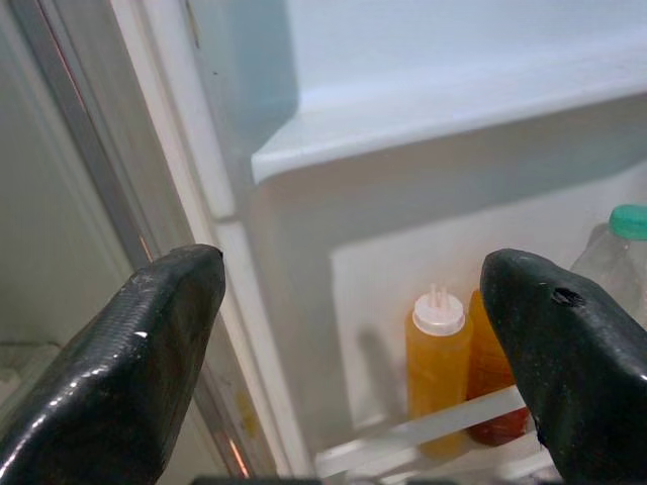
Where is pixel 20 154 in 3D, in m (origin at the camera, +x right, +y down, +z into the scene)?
(-0.170, -0.050, 0.222)

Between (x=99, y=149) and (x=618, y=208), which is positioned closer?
(x=99, y=149)

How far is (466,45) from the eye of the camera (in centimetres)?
21.5

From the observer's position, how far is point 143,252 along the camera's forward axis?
0.258 meters

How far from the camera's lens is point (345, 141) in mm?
167

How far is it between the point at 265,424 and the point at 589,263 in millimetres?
282

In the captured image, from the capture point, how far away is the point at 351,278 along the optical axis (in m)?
0.305

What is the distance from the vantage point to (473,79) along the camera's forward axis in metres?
0.215

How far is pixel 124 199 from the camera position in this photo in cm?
23.3

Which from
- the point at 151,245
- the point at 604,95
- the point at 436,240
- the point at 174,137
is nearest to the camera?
the point at 174,137

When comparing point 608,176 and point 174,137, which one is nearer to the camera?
point 174,137

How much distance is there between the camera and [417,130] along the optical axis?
6.74 inches

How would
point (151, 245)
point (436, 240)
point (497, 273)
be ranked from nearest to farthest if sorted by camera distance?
1. point (497, 273)
2. point (151, 245)
3. point (436, 240)

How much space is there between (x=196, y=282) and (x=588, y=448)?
0.073 metres

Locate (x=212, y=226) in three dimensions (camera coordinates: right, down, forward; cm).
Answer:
(-4.5, -0.7, 16.0)

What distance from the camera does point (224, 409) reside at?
0.328 meters

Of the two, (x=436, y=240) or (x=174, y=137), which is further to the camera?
(x=436, y=240)

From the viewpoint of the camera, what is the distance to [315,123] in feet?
0.622

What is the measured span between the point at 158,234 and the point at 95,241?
0.165ft

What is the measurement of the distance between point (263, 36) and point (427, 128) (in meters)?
0.091

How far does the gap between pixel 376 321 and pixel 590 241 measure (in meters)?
0.183

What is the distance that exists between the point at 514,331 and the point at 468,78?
17.4 cm

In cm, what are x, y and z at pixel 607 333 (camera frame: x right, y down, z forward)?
(4.2, 1.4, 6.1)
